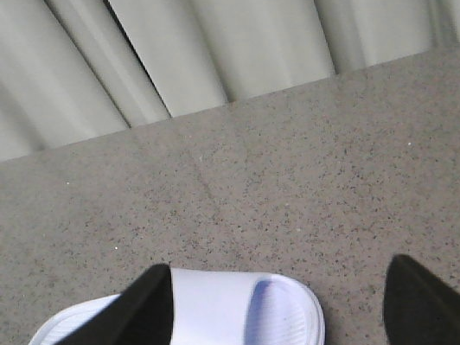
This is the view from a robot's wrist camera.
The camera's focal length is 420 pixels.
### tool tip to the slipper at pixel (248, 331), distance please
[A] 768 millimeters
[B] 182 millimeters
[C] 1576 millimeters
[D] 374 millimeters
[B]

